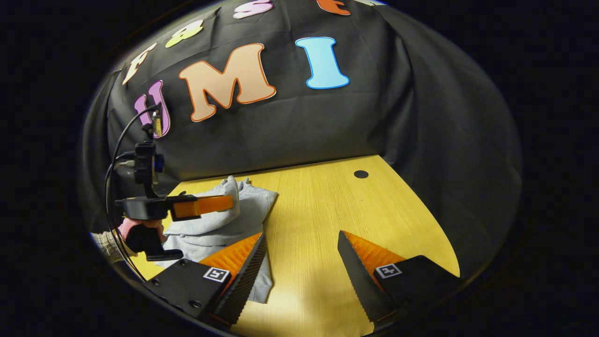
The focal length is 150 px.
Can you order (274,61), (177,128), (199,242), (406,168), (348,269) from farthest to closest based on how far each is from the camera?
(406,168) → (177,128) → (274,61) → (199,242) → (348,269)

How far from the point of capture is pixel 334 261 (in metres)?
0.257

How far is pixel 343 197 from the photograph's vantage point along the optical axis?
43.2 centimetres

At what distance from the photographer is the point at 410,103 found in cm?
48.2

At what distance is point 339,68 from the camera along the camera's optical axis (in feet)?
1.357

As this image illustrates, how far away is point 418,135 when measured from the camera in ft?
1.854

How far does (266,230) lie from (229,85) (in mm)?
581

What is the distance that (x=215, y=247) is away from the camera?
11.89 inches

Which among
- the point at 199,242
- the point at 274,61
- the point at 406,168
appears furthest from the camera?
the point at 406,168

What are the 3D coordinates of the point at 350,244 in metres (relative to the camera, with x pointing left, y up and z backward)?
(-0.045, -0.073, -0.114)

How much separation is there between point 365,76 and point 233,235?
2.425 ft

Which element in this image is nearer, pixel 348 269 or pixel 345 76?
pixel 348 269

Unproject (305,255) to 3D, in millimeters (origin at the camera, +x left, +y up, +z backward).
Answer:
(-11, -208, -284)

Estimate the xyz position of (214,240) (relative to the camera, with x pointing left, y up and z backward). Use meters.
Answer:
(0.227, -0.207, -0.311)

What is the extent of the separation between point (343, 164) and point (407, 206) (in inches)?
12.68

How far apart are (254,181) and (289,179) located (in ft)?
0.491

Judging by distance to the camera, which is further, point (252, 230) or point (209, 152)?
point (209, 152)

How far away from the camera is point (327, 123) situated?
0.539 m

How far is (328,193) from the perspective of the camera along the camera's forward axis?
46.1 centimetres

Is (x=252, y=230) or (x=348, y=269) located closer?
(x=348, y=269)

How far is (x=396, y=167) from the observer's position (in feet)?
2.163

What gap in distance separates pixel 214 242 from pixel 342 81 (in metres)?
0.717

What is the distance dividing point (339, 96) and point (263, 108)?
0.288 m
